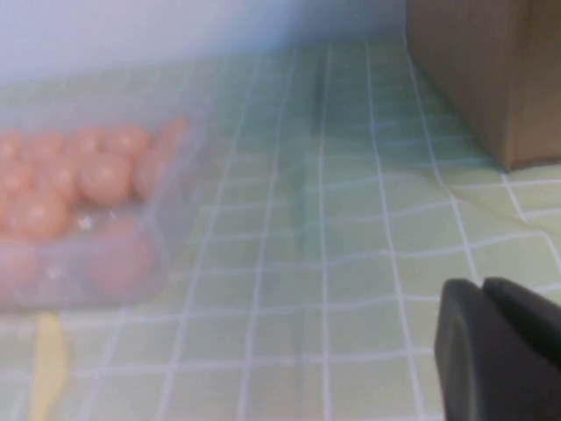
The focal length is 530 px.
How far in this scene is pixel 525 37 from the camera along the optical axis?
0.339 metres

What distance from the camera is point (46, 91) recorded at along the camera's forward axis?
2.293ft

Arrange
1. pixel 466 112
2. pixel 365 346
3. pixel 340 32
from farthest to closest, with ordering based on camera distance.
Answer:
pixel 340 32, pixel 466 112, pixel 365 346

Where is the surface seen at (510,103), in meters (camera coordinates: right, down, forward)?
(0.163, -0.078, 0.368)

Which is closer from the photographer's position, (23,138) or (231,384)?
(231,384)

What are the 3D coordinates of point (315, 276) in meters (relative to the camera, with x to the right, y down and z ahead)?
(0.028, 0.040, 0.350)

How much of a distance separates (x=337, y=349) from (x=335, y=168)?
0.562ft

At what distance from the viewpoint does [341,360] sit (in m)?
0.296

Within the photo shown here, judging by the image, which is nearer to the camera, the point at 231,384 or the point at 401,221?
the point at 231,384

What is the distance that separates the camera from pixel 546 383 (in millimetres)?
73

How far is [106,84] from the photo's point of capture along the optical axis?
68.7 centimetres

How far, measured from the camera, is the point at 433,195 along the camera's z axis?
37.9cm

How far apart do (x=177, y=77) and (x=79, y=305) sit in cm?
37.8

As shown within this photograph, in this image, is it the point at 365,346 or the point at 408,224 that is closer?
the point at 365,346

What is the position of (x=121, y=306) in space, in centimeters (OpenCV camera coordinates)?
(-10.6, 6.3, 37.0)

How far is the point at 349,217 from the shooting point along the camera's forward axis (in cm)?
38.3

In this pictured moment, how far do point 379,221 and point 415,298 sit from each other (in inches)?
2.86

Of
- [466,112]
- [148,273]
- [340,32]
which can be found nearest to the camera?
[148,273]

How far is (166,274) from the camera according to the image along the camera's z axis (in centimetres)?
38.1

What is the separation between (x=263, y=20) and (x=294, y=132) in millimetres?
243

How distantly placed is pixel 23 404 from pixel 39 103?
457 mm

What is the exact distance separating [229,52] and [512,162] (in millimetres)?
419

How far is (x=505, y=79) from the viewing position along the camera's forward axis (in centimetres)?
36.4
